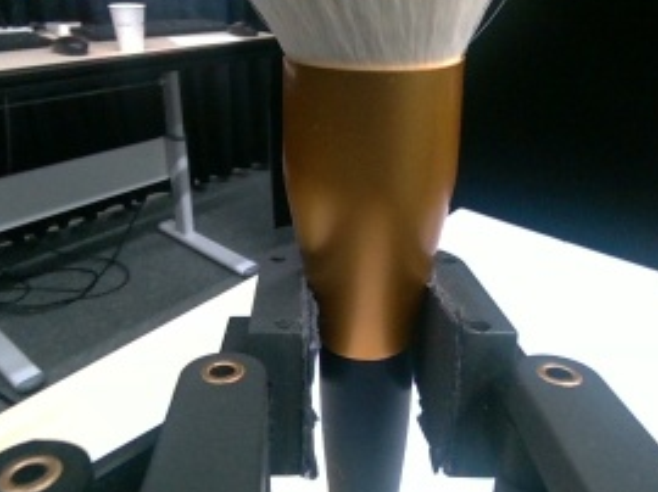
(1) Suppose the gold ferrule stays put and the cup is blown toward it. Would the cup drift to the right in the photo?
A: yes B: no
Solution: A: yes
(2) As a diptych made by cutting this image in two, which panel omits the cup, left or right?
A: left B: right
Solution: B: right
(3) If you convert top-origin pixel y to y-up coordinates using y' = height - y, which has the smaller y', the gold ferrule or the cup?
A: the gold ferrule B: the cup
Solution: A: the gold ferrule
